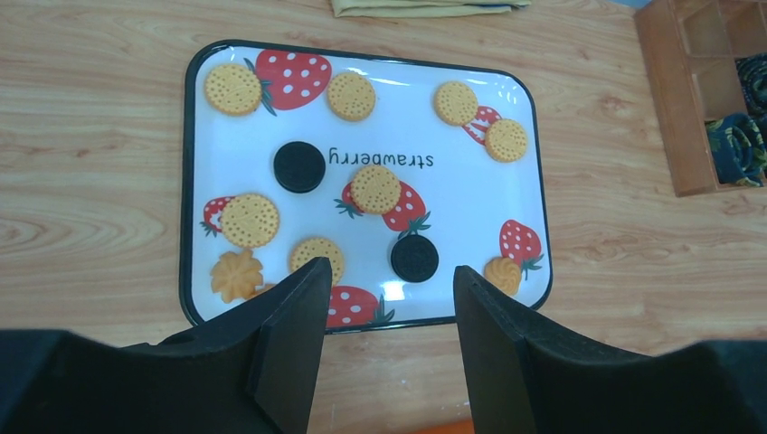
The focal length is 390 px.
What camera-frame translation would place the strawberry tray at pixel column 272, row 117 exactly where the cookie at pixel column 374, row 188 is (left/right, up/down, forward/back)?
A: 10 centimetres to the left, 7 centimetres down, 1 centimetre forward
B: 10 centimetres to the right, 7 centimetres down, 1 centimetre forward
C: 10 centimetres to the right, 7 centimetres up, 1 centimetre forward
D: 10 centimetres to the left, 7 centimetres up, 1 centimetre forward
B
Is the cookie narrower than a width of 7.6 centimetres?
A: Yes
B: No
A
